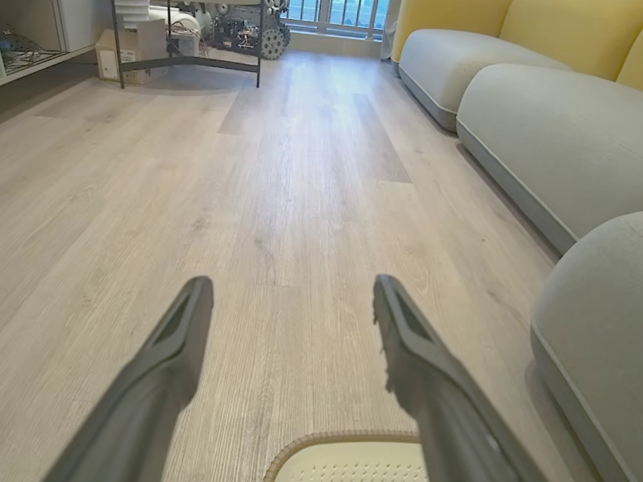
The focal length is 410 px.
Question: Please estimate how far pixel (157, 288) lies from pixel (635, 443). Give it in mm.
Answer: Approx. 803 mm

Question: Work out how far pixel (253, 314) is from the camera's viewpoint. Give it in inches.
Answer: Approx. 32 in

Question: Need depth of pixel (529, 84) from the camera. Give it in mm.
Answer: Approx. 1321 mm

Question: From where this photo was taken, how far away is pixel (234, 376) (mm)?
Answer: Approx. 673 mm

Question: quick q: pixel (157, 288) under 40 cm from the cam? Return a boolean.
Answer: False

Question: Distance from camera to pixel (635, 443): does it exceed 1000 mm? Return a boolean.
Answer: False

